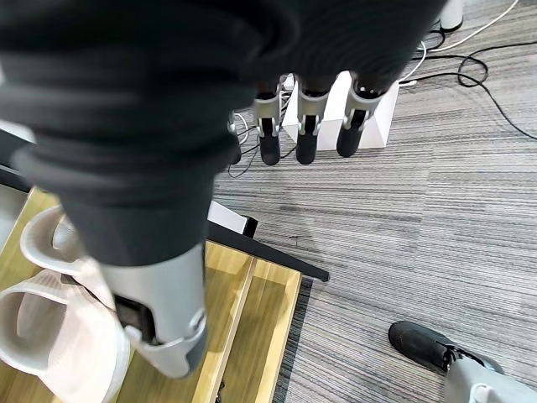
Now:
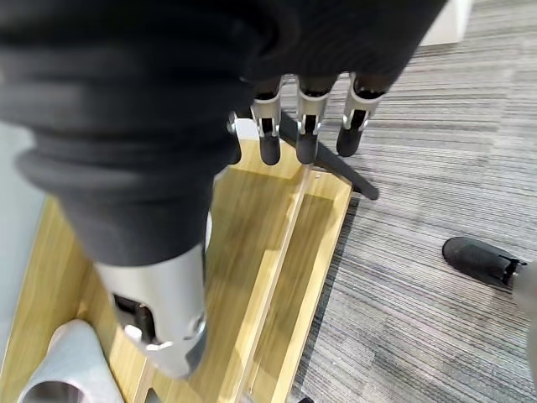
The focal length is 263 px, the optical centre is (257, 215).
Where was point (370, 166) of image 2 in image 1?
[320, 249]
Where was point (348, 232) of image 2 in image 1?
[303, 315]
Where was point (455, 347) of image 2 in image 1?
out of view
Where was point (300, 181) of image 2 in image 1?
[244, 277]
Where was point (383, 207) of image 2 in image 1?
[334, 289]
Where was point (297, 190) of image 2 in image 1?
[241, 286]
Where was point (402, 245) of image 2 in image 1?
[353, 329]
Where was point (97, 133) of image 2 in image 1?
on the gripper
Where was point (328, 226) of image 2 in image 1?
[280, 313]
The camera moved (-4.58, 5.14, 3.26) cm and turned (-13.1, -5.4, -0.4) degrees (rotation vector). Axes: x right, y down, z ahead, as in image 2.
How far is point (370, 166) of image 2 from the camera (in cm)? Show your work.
In image 1: (320, 249)
Lens distortion: small
Without the rotation = (320, 249) rotated by (13.1, 5.4, 0.4) degrees = (347, 189)
Shift in x = 347 - 370 = -23 px
Pixels from centre = 347 - 257 = 90 px
Depth = (focal length × move right - pixels from centre × move ahead) / shift = (263 × (-4.58) - 90 × 3.26) / (-23) = (-1204.54 - 293.4) / (-23) = -1497.94 / (-23) = 65.1 cm
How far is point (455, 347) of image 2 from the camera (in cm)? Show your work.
In image 1: out of view, so can't triangulate
Estimated depth ≈ 49.7 cm
